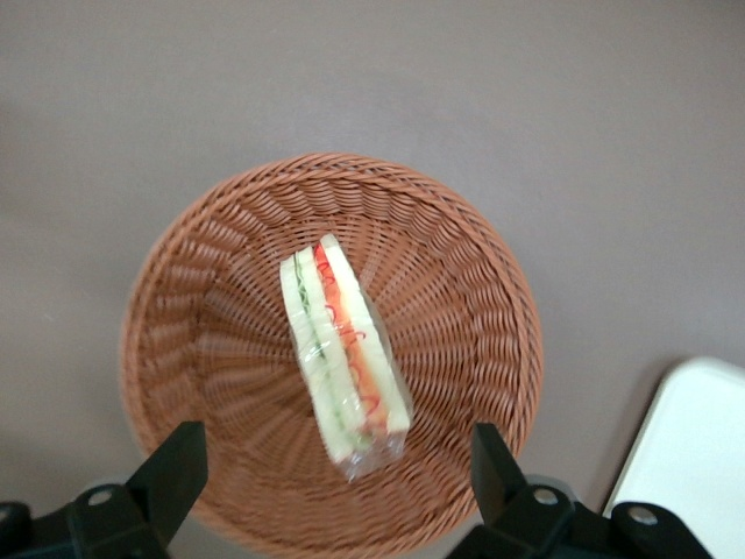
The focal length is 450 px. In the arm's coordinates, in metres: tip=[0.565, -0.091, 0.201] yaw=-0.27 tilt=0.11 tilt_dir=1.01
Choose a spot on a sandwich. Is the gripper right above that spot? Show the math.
Sandwich: pixel (343, 355)
Where the gripper would land: (348, 366)
Gap right in the image ≈ -0.003 m
Gap up in the image ≈ 0.006 m
Image right, in the arm's axes = (cos(yaw), sin(yaw)) = (cos(-0.27), sin(-0.27)) = (0.964, -0.267)
Image up, in the arm's axes = (-sin(yaw), cos(yaw)) = (0.267, 0.964)
Move = gap right × image right + gap up × image up = -0.003 × (0.964, -0.267) + 0.006 × (0.267, 0.964) = (-0.001, 0.007) m
Target = tip + move = (0.565, -0.091) + (-0.001, 0.007) = (0.564, -0.084) m
Distance to move = √((-0.001)² + 0.007²) = 0.007 m
Lined up (within 0.02 m)? 0.007 < 0.02, so yes
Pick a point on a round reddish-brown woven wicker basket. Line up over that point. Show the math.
Round reddish-brown woven wicker basket: pixel (466, 280)
Where the gripper would land: (348, 366)
Gap right in the image ≈ 0.087 m
Gap up in the image ≈ 0.045 m
Image right, in the arm's axes = (cos(yaw), sin(yaw)) = (cos(-0.27), sin(-0.27)) = (0.964, -0.267)
Image up, in the arm's axes = (-sin(yaw), cos(yaw)) = (0.267, 0.964)
Move = gap right × image right + gap up × image up = 0.087 × (0.964, -0.267) + 0.045 × (0.267, 0.964) = (0.096, 0.020) m
Target = tip + move = (0.565, -0.091) + (0.096, 0.020) = (0.661, -0.071) m
Distance to move = √(0.096² + 0.020²) = 0.098 m
Lined up to begin with (within 0.02 m)? 0.098 ≥ 0.02, so no
